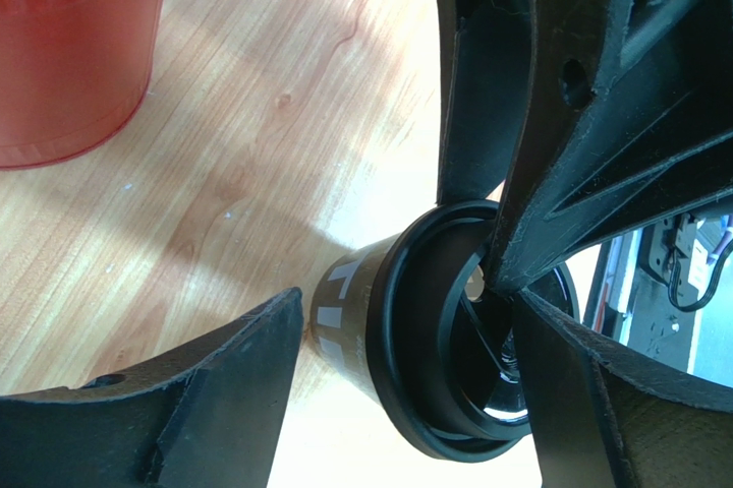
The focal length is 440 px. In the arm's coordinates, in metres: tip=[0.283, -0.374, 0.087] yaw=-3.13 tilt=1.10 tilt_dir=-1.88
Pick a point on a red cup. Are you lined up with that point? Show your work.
Red cup: pixel (60, 51)
Spot straight below the gripper: (405, 302)
Error right in the picture ~ -0.099 m
Error up in the picture ~ 0.056 m
Picture right, in the arm's axes = (cos(yaw), sin(yaw)) = (cos(-3.13), sin(-3.13)) = (-1.000, -0.012)
Picture up, in the arm's axes = (-sin(yaw), cos(yaw)) = (0.012, -1.000)
Move = error right * picture right + error up * picture up = -0.099 * (-1.000, -0.012) + 0.056 * (0.012, -1.000) = (0.100, -0.055) m
New position = tip + move = (0.283, -0.374) + (0.100, -0.055) = (0.383, -0.429) m
Length of the move = sqrt(0.100**2 + (-0.055)**2) = 0.114 m
Lined up (within 0.02 m)? 0.114 >= 0.02, so no
